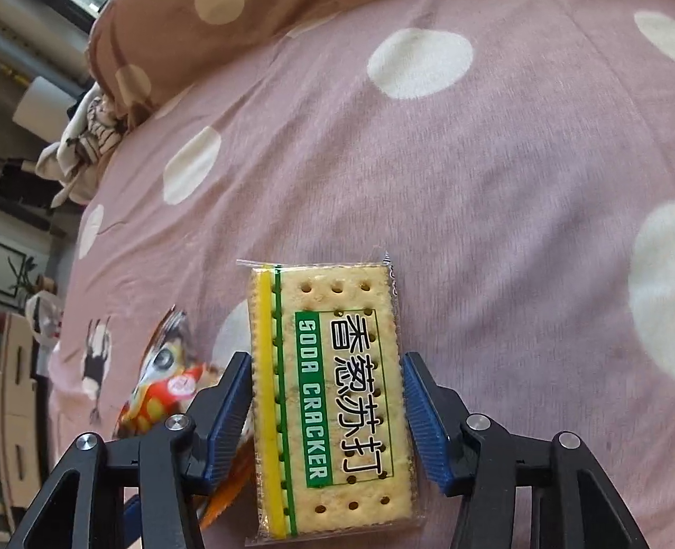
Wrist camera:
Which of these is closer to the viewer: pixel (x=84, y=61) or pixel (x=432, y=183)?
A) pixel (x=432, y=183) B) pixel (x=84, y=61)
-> A) pixel (x=432, y=183)
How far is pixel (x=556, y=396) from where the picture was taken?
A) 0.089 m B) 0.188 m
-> A) 0.089 m
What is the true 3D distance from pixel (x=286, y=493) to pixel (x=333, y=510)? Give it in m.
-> 0.017 m
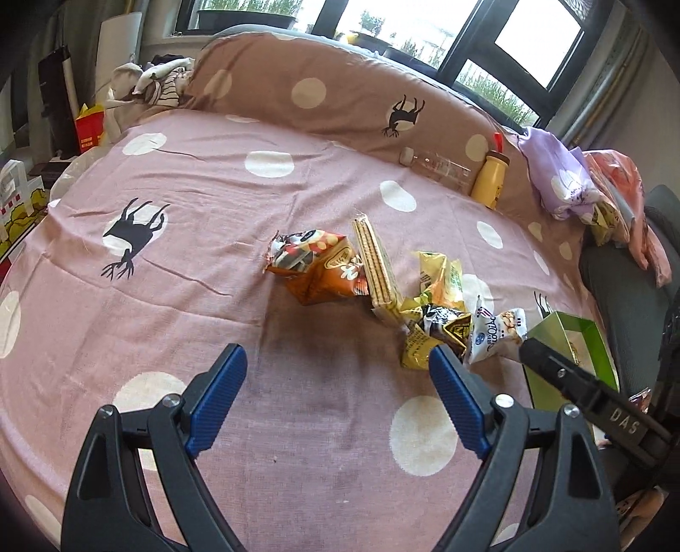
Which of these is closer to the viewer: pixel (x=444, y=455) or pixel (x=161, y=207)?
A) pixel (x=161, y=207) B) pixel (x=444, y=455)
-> B) pixel (x=444, y=455)
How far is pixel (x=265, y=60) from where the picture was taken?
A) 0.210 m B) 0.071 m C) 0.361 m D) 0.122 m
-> C) 0.361 m
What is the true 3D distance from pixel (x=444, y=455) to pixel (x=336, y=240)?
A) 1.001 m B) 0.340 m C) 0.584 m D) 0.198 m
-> D) 0.198 m
